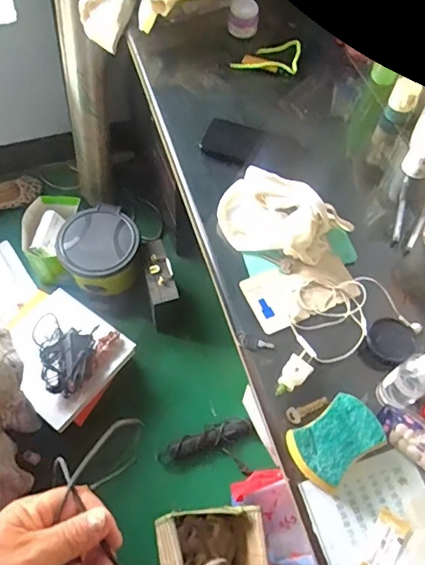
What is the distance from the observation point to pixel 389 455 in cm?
57.3

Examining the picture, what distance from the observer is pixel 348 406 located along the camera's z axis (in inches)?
22.17

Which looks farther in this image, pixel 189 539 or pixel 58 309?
pixel 58 309

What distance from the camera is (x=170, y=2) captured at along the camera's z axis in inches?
33.30

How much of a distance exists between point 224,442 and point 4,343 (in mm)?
653

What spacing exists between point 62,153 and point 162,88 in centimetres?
80.0

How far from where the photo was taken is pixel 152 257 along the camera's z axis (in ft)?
4.51

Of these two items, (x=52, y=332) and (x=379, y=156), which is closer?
(x=379, y=156)

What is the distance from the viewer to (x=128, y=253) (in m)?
1.34

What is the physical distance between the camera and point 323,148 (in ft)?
3.69

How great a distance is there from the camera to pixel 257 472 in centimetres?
127.8

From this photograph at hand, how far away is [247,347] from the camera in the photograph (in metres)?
0.63

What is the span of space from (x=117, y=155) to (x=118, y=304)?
0.64 m

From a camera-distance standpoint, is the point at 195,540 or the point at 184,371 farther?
the point at 184,371

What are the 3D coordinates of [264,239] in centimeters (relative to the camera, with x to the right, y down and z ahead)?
(7.7, -6.4, 69.6)

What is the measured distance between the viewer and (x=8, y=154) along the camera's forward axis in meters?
1.65

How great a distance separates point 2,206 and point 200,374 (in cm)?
91.2

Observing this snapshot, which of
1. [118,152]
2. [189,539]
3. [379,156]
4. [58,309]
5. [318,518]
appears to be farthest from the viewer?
[118,152]

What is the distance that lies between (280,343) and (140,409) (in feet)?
2.97

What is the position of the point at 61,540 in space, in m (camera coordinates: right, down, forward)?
(-0.104, 0.178, 0.329)

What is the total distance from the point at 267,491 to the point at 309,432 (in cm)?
72.9

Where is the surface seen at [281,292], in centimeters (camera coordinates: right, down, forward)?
(9.6, 1.4, 66.3)

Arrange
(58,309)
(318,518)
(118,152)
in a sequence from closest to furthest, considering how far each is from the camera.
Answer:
(318,518) → (58,309) → (118,152)
